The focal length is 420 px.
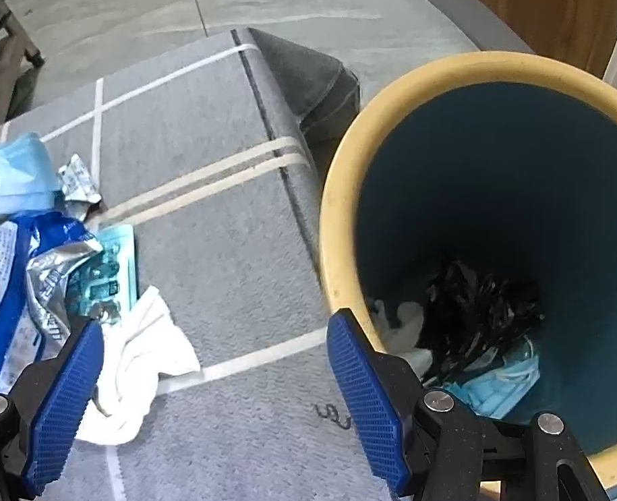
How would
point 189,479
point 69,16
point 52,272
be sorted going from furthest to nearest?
point 69,16 > point 52,272 > point 189,479

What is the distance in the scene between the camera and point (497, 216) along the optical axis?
347 mm

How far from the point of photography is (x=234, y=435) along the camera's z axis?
0.619ft

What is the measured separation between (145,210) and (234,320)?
102 mm

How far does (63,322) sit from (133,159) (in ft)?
0.438

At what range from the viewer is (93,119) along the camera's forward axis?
308 mm

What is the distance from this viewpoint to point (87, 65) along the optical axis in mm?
737

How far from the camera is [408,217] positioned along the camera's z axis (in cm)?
33.4

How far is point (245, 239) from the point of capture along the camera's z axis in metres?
0.238

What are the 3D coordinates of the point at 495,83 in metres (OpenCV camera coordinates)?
(0.132, -0.107, 0.245)

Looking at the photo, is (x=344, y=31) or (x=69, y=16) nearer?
(x=344, y=31)

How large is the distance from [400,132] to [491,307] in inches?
8.39

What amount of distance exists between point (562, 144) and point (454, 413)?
0.873 ft

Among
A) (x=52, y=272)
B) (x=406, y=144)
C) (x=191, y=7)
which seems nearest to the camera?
(x=52, y=272)

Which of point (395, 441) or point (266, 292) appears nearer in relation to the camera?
point (395, 441)

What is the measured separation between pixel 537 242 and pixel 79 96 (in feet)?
1.470

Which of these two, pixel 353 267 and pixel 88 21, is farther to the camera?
pixel 88 21

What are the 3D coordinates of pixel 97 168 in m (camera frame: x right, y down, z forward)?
(-0.159, -0.062, 0.282)

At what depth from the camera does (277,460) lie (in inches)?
7.15

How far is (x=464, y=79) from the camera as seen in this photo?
0.242 metres

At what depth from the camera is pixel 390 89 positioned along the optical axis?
0.233 metres

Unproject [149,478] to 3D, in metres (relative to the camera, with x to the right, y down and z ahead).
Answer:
(-0.075, 0.120, 0.180)

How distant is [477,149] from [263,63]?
0.182 m
